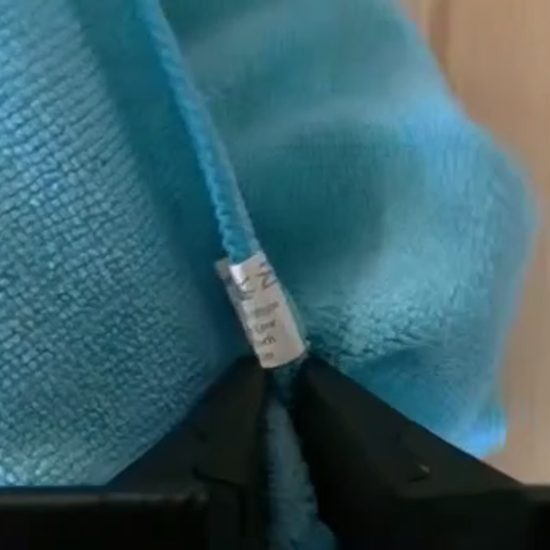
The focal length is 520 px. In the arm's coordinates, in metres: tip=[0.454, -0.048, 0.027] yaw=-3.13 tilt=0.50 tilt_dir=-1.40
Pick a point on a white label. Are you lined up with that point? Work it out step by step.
White label: pixel (266, 310)
Spot straight below the gripper: (287, 376)
Error right in the image ≈ -0.004 m
Error up in the image ≈ 0.013 m
Image right, in the arm's axes = (cos(yaw), sin(yaw)) = (cos(-3.13), sin(-3.13)) = (-1.000, -0.012)
Image up, in the arm's axes = (-sin(yaw), cos(yaw)) = (0.012, -1.000)
Move = error right * image right + error up * image up = -0.004 * (-1.000, -0.012) + 0.013 * (0.012, -1.000) = (0.004, -0.013) m
Goal = tip + move = (0.454, -0.048) + (0.004, -0.013) = (0.458, -0.061) m
Length of the move = sqrt(0.004^2 + (-0.013)^2) = 0.014 m
Lined up (within 0.02 m)? 0.014 < 0.02, so yes
